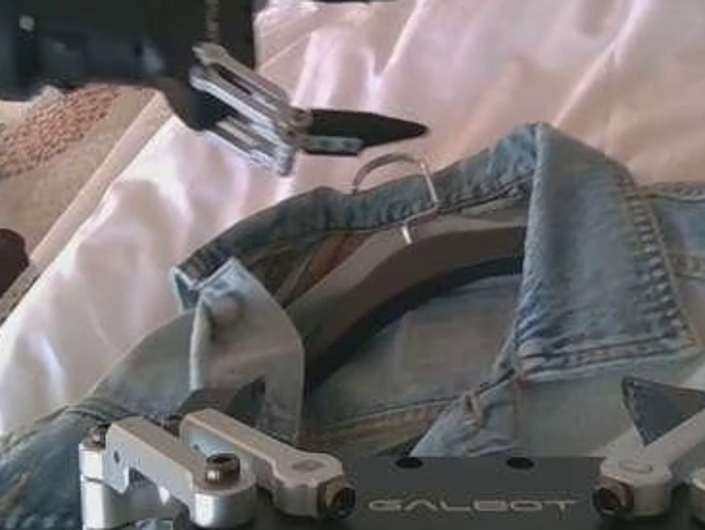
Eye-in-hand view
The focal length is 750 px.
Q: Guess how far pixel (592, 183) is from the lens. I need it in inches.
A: 15.1
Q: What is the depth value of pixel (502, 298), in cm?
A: 41.0
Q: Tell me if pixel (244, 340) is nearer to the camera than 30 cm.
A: no
